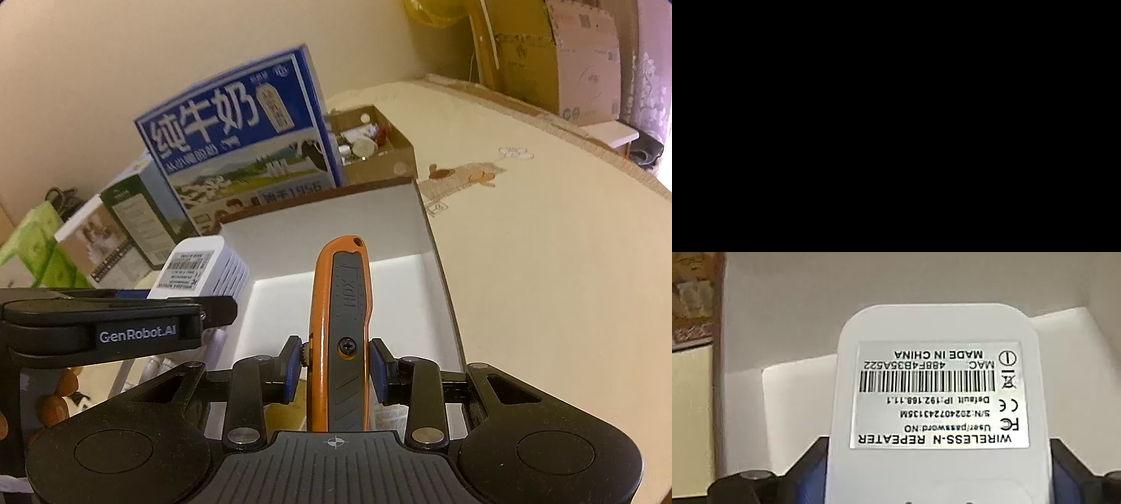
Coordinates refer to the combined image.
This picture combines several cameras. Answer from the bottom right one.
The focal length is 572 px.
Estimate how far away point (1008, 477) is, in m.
0.129
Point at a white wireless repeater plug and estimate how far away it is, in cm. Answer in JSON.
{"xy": [938, 407], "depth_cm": 13.9}
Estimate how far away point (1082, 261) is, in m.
0.378
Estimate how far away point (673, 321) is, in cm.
36.0
